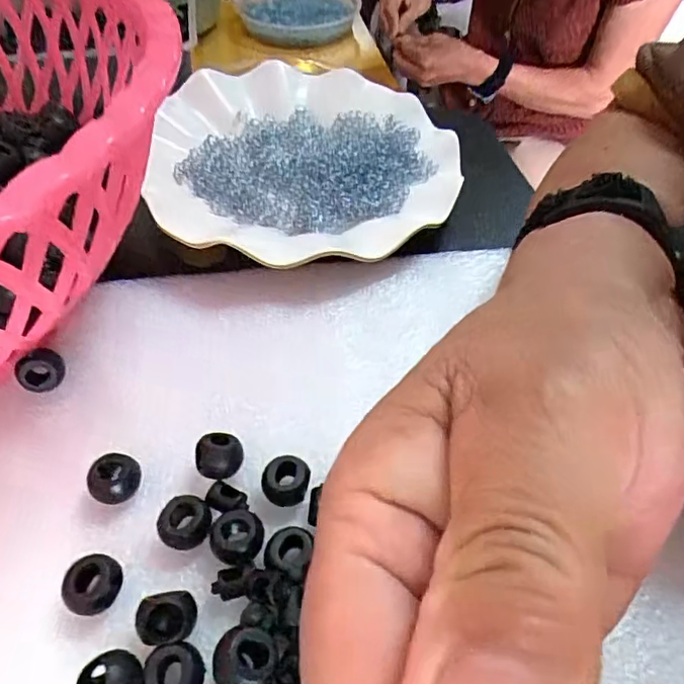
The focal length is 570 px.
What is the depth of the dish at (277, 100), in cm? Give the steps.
Edges: (149, 144), (462, 187)
Physical size ~ 18.4 cm
Size in the image = sqrt((462 - 149)**2 + (187 - 144)**2) = 316 px
Depth = focal length * physical size / size in the image = 570 * 18.4 / 316 = 33.2 cm
